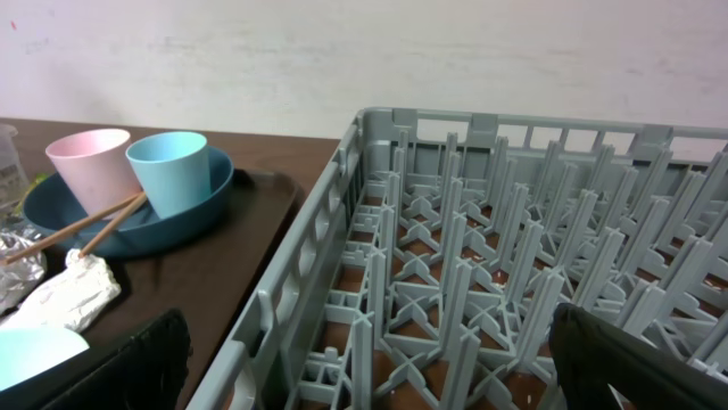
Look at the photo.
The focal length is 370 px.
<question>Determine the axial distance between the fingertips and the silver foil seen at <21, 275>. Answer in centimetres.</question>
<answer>18.9</answer>
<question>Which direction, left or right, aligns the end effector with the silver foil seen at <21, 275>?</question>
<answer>left</answer>
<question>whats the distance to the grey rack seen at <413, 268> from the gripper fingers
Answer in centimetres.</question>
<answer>24.4</answer>
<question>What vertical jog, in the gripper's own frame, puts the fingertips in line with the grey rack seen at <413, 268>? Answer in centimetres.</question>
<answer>12.0 down</answer>
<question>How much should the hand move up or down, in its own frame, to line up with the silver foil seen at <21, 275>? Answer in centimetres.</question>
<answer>11.7 down</answer>
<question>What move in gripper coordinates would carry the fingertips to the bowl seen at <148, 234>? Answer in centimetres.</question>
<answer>19.7 left, 9.4 down, 22.2 forward</answer>
